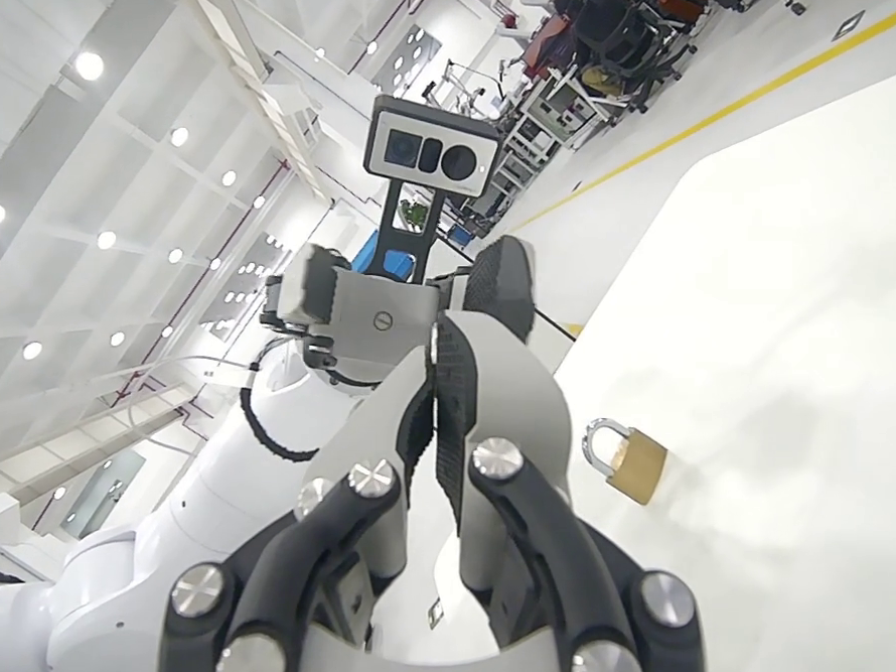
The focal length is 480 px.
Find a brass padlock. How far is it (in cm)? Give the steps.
Position in the image: (633, 458)
Endpoints: (607, 482), (638, 430)
Size in pixels = √((638 - 607)² + (482 - 430)²) = 61 px
True size ≈ 4.3 cm
Depth = focal length × true size / size in pixels = 480 × 4.3 / 61 = 33.8 cm
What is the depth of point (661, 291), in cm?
48.3
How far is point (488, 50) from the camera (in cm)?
551.9
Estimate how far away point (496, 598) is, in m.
0.088
